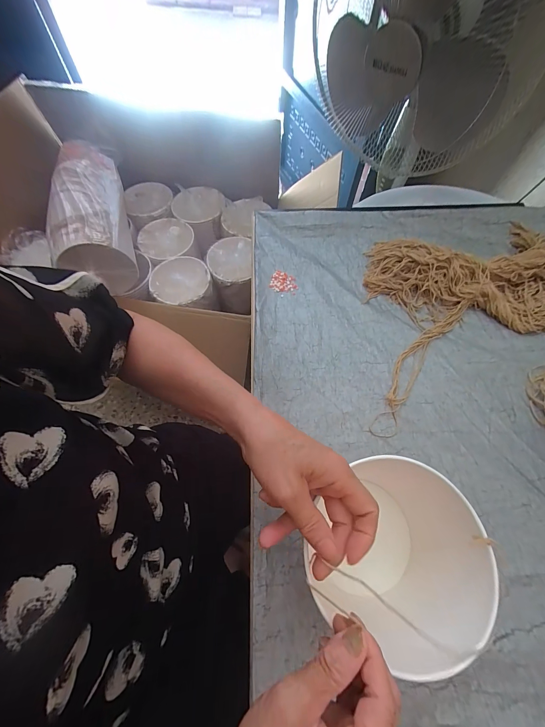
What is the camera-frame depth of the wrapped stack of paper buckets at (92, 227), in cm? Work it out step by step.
Edges: (83, 142), (113, 295)
Actual size parallel to the image plane ≈ 38.3 cm
Size in the image = √((113 - 83)² + (295 - 142)²) = 156 px
Focal length ≈ 290 px
Distance = focal length × actual size / size in the image = 290 × 38.3 / 156 = 71.2 cm
